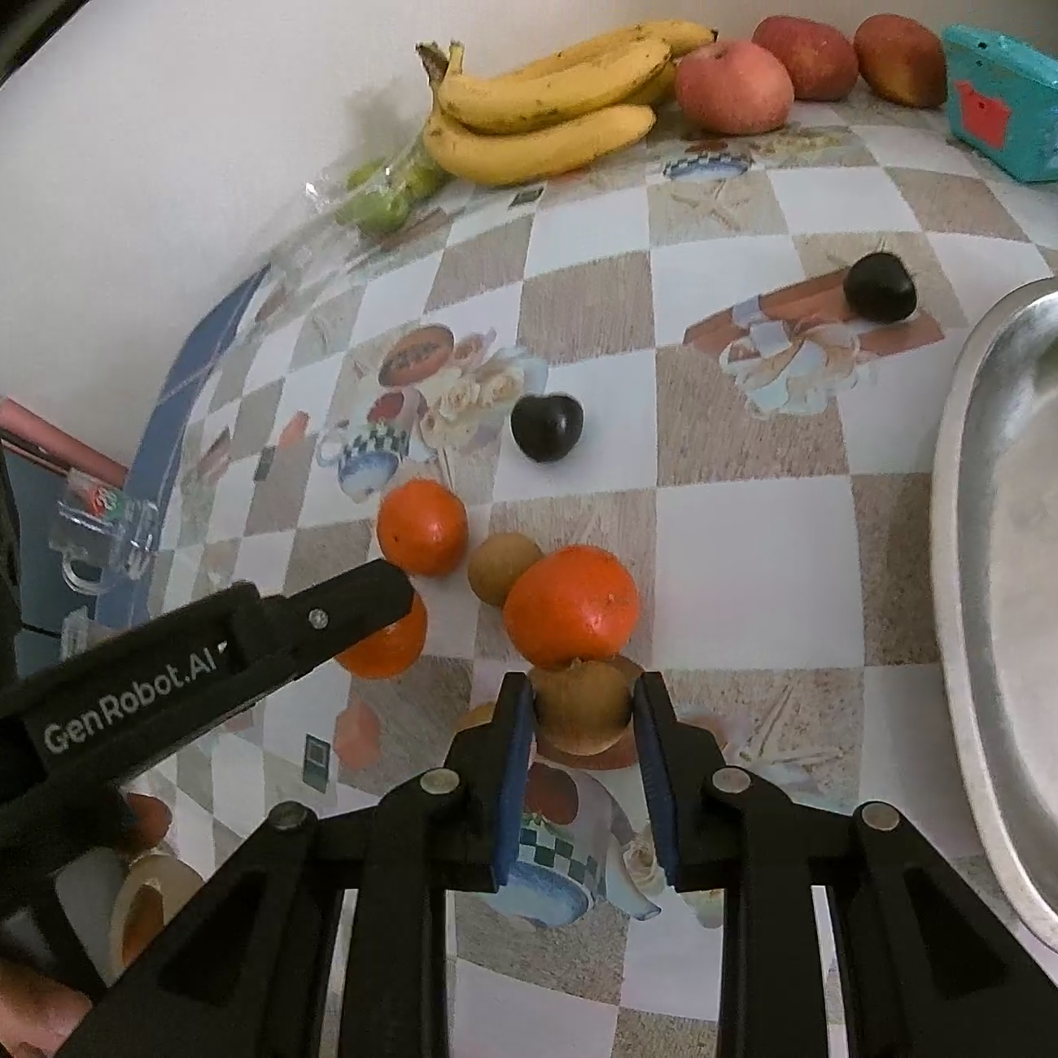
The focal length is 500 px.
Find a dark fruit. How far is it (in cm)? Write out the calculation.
Position in the image: (545, 424)
Endpoints: (511, 428), (582, 428)
Size in pixels = 582 - 511 = 71 px
True size ≈ 2.6 cm
Depth = focal length * true size / size in pixels = 500 * 2.6 / 71 = 18.3 cm
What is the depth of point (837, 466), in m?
0.146
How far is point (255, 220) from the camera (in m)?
0.395
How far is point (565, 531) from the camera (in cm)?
17.9
